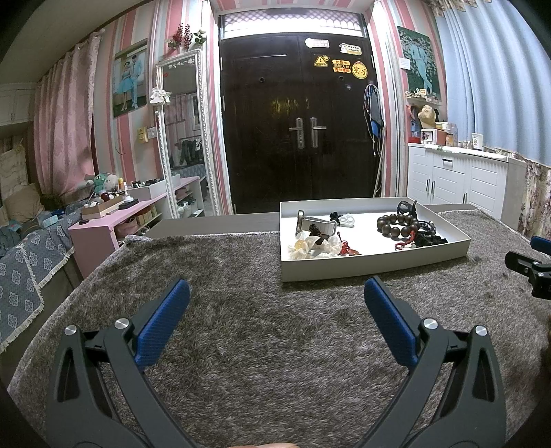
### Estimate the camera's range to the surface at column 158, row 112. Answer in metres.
1.330 m

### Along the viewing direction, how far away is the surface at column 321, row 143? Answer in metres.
1.771 m

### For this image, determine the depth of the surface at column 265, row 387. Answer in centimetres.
13.5 cm

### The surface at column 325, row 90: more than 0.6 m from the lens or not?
yes

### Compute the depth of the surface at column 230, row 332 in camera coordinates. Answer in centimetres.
19.6 cm

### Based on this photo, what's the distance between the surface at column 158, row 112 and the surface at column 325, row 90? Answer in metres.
1.420 m

